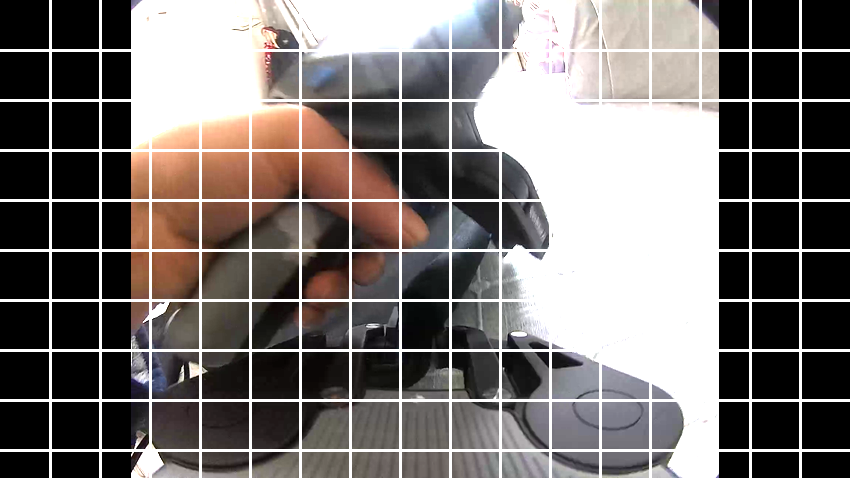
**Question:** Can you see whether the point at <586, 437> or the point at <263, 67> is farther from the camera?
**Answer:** The farther one is the point at <263, 67>.

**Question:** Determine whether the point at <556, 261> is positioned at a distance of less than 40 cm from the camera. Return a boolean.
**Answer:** true

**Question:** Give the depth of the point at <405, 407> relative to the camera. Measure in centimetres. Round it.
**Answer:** Estimated at 5 cm.

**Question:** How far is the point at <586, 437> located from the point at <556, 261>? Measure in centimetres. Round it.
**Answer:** About 17 cm, straight-line.

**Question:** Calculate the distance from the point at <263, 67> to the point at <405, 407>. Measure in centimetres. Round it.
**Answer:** 274 cm

